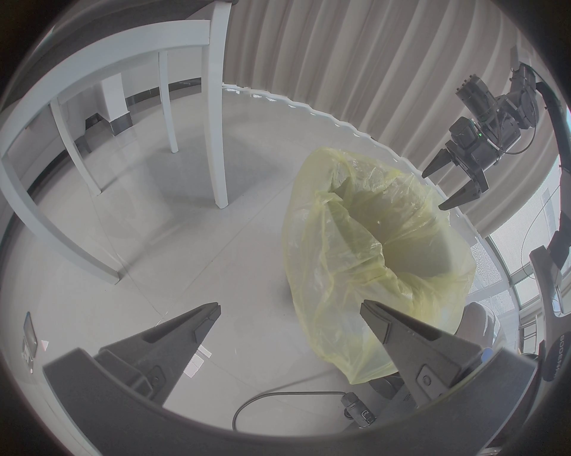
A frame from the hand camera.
depth from camera for the spot at (409, 212)
Answer in millimetres. Reply in plain English. Answer: The spot at (409, 212) appears at a camera distance of 214 mm.
depth from camera for the spot at (257, 155)
Answer in millimetres. Reply in plain English. Answer: The spot at (257, 155) appears at a camera distance of 562 mm.
depth from camera for the spot at (347, 175)
Answer in millimetres. Reply in plain English. Answer: The spot at (347, 175) appears at a camera distance of 184 mm.
depth from camera for the spot at (179, 280)
Answer in millimetres. Reply in plain English. Answer: The spot at (179, 280) appears at a camera distance of 277 mm.
depth from camera for the spot at (287, 318)
Answer in millimetres. Reply in plain English. Answer: The spot at (287, 318) appears at a camera distance of 290 mm.
depth from camera for the spot at (282, 112)
Answer in millimetres. Reply in plain English. Answer: The spot at (282, 112) appears at a camera distance of 921 mm.
